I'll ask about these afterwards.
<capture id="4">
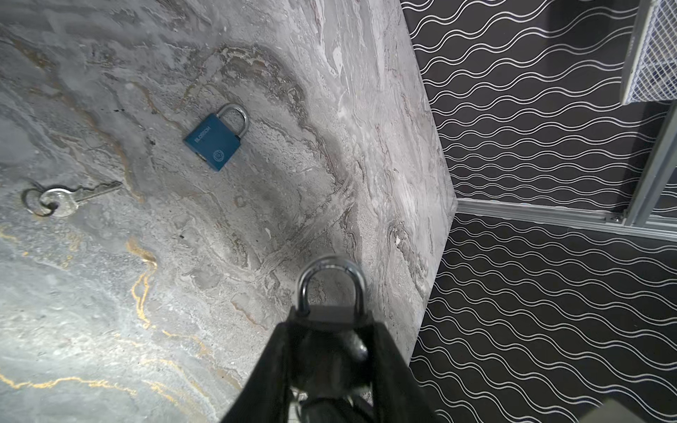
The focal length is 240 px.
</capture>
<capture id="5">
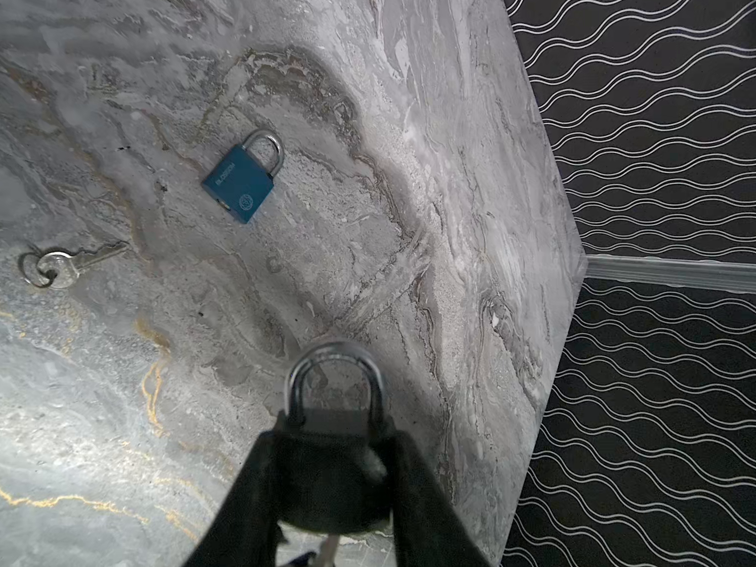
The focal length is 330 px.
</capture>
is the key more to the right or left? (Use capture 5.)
left
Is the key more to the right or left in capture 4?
left
